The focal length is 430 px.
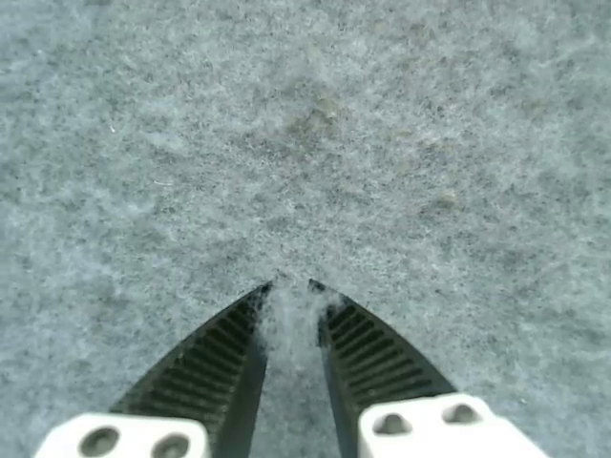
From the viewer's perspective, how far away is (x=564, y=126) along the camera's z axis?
142 mm

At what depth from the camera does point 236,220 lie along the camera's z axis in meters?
0.143

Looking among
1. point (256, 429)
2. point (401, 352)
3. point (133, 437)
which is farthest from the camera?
point (256, 429)

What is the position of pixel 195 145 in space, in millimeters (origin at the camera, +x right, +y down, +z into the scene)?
(-38, -28, 147)

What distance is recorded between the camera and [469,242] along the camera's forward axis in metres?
0.139

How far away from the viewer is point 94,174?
0.482 ft

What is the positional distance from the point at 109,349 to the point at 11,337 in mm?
33

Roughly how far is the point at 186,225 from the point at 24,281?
5.7 cm

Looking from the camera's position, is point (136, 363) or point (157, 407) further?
point (136, 363)

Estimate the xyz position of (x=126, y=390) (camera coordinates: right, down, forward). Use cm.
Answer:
(-5.8, 5.3, 13.9)

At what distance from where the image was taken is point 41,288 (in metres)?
0.144

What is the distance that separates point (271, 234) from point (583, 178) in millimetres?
103

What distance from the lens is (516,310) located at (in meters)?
0.136

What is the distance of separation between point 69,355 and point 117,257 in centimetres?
3.5

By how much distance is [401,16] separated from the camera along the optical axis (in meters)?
0.148

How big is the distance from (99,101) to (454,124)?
0.398ft

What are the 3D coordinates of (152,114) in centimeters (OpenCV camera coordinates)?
(-5.3, -3.9, 14.8)

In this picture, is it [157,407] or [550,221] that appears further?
[550,221]

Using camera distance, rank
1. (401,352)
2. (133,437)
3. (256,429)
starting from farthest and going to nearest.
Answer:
(256,429) → (401,352) → (133,437)

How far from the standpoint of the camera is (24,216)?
0.481 ft

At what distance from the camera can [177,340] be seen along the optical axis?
0.141 metres

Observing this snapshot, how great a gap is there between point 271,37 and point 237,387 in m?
0.115

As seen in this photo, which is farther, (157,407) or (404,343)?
(404,343)
